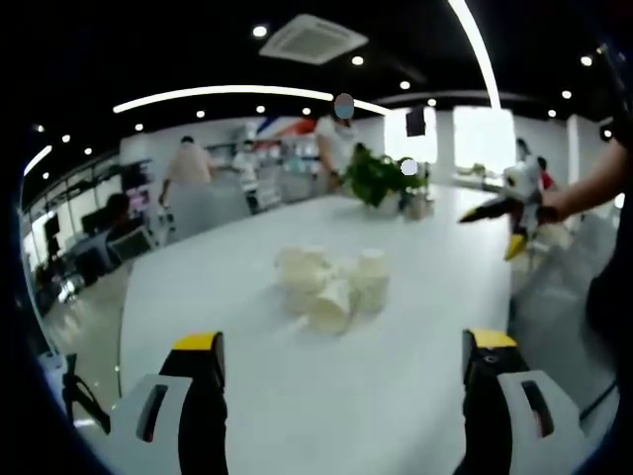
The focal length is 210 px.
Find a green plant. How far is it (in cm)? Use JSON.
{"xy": [374, 177], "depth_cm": 80.7}
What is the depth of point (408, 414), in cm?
18.6
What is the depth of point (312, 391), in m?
0.23
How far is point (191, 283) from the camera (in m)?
0.49
